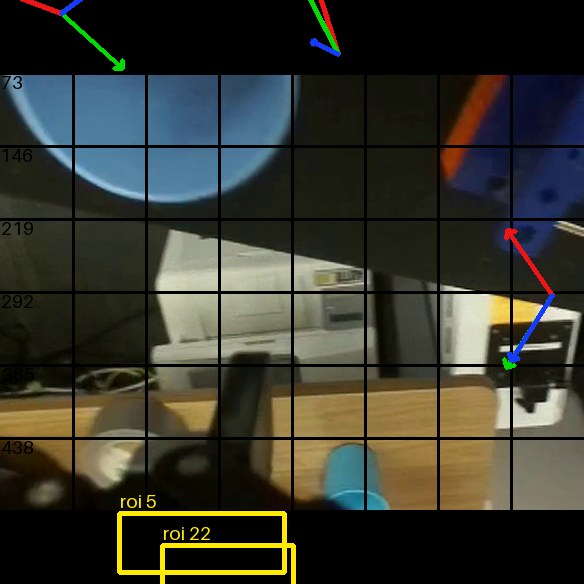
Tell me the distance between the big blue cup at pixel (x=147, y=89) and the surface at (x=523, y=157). 18.2 cm
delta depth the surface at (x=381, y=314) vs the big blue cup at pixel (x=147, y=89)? 115.6 cm
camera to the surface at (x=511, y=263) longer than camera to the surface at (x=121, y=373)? no
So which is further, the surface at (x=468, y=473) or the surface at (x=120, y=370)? the surface at (x=120, y=370)
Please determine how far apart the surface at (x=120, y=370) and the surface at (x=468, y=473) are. 97.0 cm
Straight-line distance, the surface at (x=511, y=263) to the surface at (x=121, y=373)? 137.1 cm
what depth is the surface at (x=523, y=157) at 37.9 cm
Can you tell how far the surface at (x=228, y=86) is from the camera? 36.4 cm
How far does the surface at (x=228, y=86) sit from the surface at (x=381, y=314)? 116.5 cm
